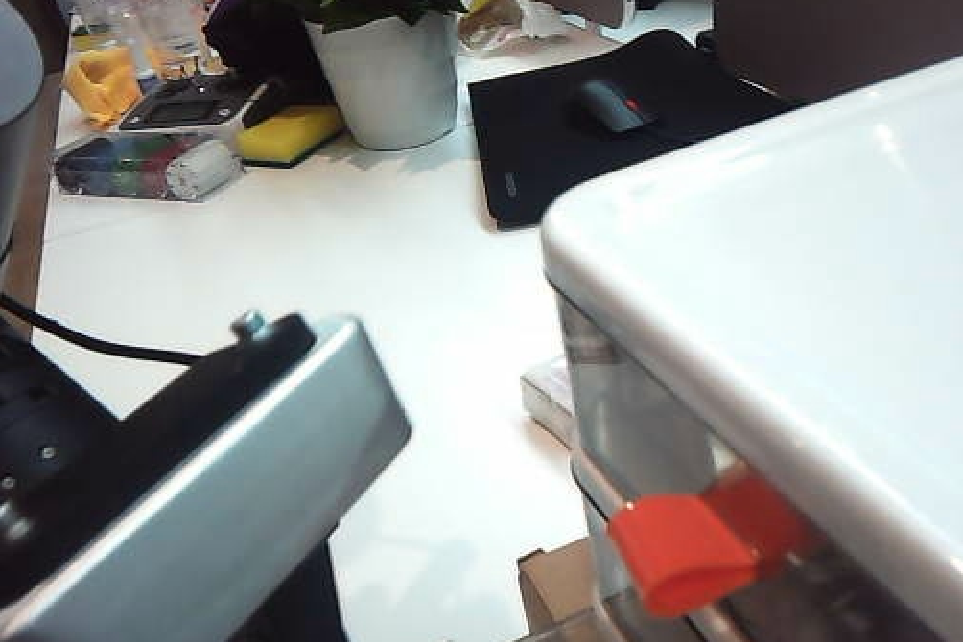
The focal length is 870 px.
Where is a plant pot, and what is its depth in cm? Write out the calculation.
Position in the image: (388, 69)
Edge pixels: (380, 20), (390, 148)
Size in the image = sqrt((390 - 380)^2 + (148 - 20)^2) = 128 px
True size: about 13.5 cm
Depth = focal length * true size / size in the image = 870 * 13.5 / 128 = 91.8 cm
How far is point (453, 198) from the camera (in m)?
0.814
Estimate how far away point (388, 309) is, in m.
0.661
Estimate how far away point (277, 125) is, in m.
1.005
